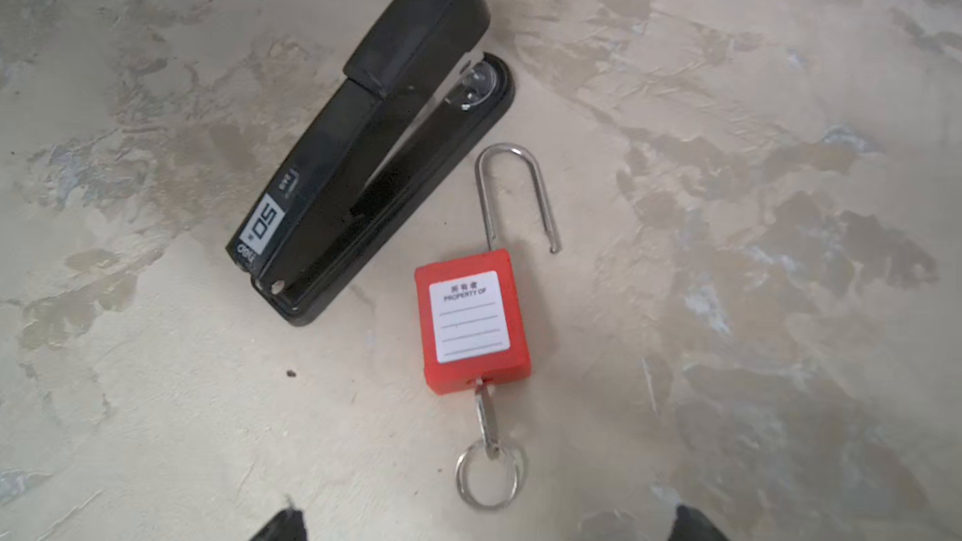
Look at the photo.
Question: A person stands across from the camera looking straight at it. To that person, is the red padlock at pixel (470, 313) on the left or right side of the black stapler?
1) left
2) right
Answer: 1

Question: A mislabeled point sits on the black stapler although it was supposed to mark the red padlock. Is the mistake an offset to the right or left?
1) right
2) left
Answer: 2

